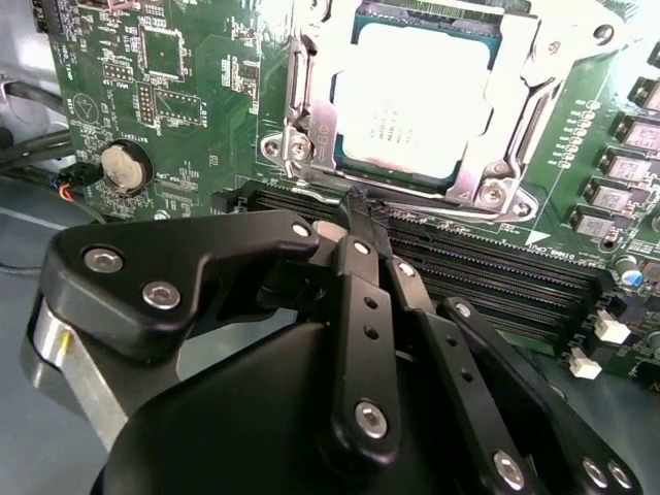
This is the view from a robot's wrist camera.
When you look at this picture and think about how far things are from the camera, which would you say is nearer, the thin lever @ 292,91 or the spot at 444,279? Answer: The closer one is the thin lever @ 292,91.
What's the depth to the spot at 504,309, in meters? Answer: Somewhere near 0.164 m.
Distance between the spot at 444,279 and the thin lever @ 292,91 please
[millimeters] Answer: Roughly 93 mm.
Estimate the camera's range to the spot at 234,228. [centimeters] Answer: 9.7 cm.
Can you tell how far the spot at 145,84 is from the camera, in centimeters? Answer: The depth is 15.8 cm.
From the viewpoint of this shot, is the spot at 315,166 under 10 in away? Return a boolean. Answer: true
